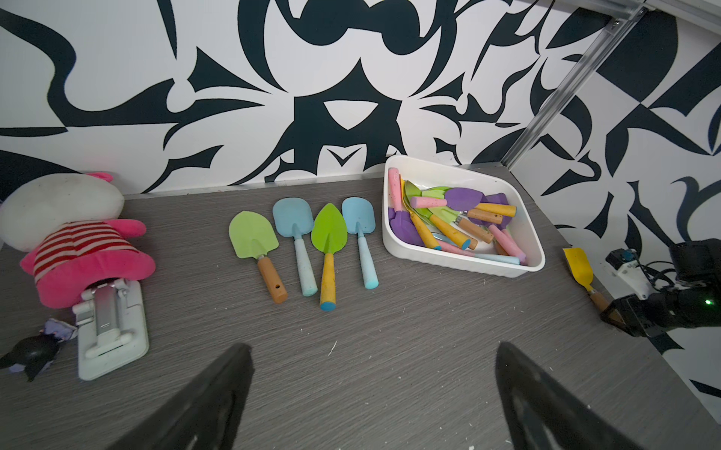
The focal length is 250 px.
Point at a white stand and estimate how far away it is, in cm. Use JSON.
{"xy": [113, 342], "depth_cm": 32.0}
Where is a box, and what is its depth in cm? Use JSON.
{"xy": [429, 174], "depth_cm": 63.4}
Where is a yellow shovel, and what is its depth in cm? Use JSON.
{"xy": [576, 258], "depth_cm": 62.6}
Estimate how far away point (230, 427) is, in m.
0.084
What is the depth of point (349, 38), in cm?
42.5
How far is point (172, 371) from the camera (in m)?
0.336
